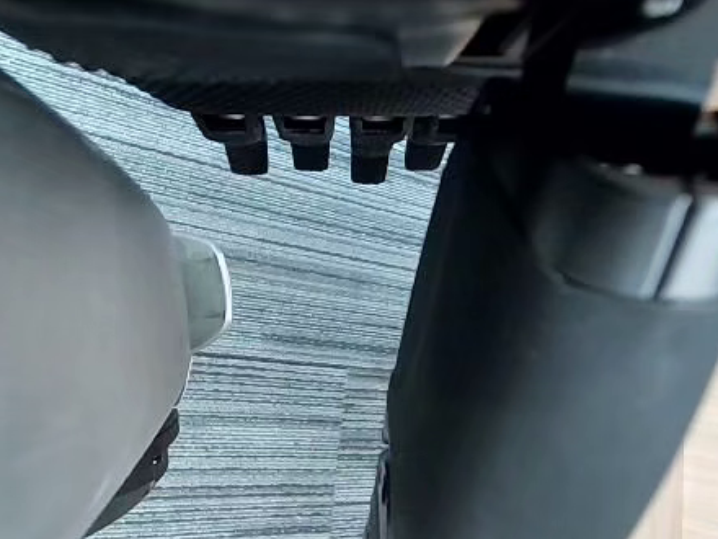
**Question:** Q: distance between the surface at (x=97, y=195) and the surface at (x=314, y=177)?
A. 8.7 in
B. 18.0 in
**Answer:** B.

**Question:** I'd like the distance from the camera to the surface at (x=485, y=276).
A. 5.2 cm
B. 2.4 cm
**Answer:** A.

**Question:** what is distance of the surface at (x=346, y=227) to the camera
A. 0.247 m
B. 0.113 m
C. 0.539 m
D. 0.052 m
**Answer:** C.

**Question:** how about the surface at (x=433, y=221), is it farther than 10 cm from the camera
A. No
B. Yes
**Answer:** A.

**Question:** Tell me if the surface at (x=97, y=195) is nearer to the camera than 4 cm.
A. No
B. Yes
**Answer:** A.

